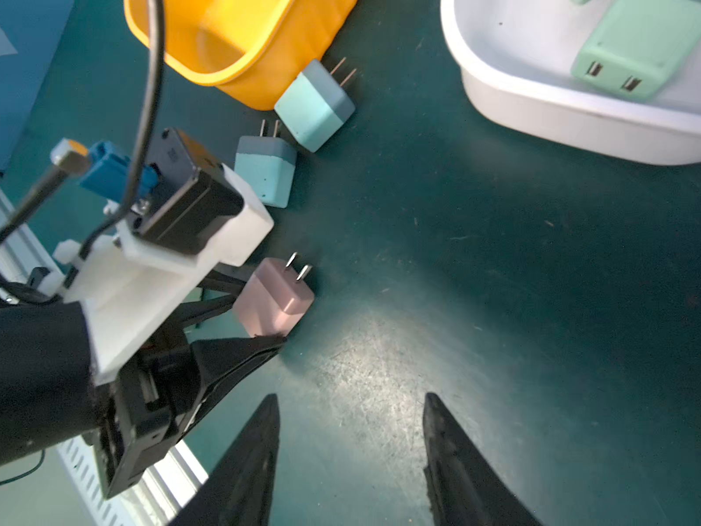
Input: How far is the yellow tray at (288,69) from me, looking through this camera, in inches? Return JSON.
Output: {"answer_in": 7.9}
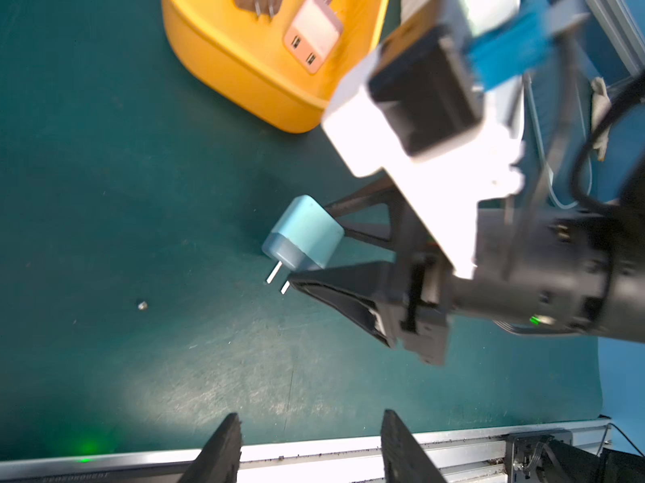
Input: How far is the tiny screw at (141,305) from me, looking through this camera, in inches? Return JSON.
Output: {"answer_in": 7.3}
